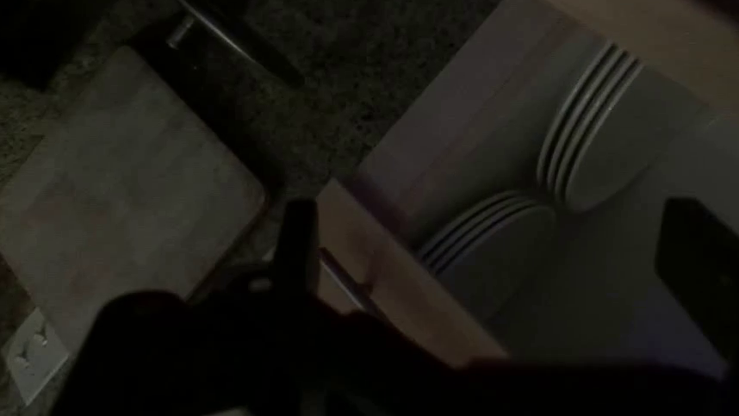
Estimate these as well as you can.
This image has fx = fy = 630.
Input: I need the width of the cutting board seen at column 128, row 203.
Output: 0.376 m
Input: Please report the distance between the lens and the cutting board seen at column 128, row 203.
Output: 0.924 m
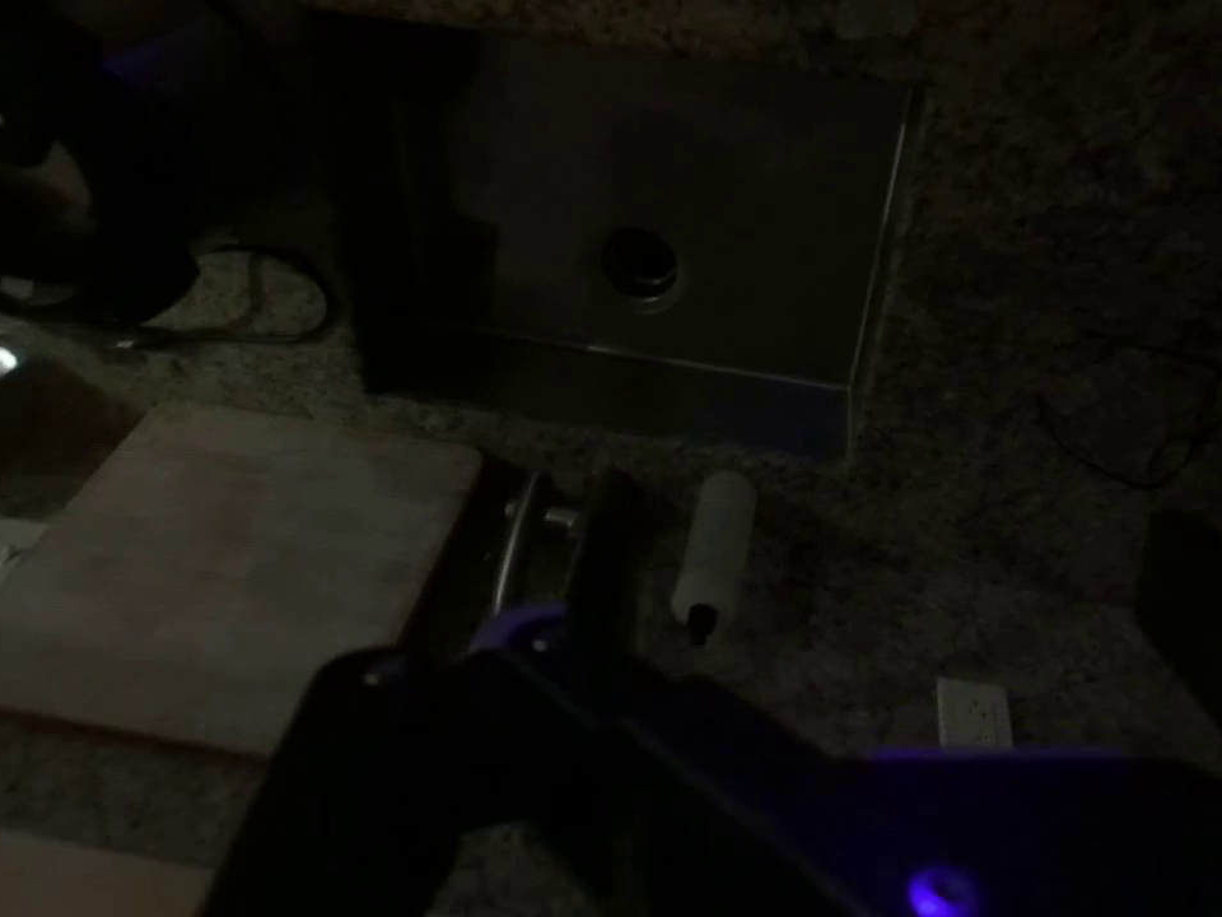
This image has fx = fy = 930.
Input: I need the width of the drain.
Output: 0.086 m
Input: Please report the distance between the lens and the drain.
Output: 1.033 m
